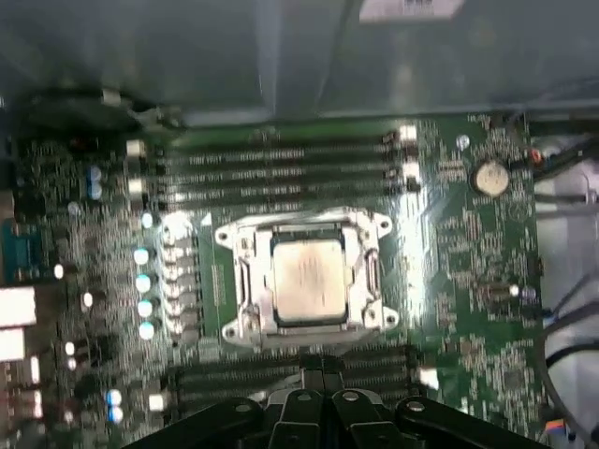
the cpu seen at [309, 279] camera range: 212 millimeters
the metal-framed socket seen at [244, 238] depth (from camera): 214 millimeters
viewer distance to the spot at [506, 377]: 228 millimeters
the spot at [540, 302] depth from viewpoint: 228 millimeters
